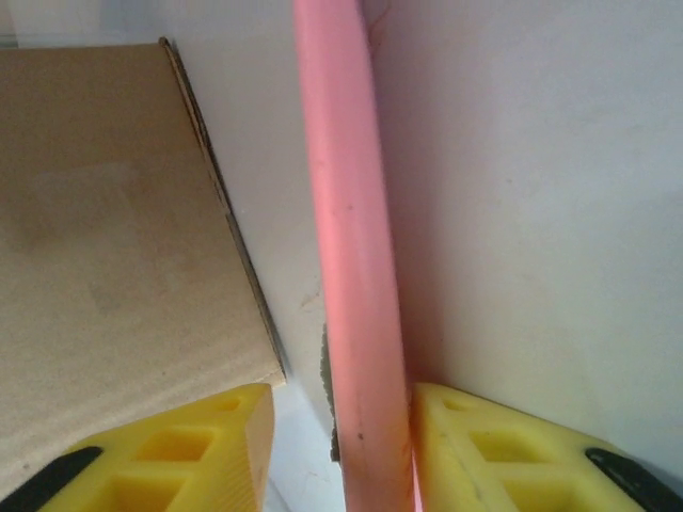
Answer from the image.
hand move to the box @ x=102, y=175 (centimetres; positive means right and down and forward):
(-7.6, -3.6, +5.8)
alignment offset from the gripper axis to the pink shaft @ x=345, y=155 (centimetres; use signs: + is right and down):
(+0.0, -5.6)
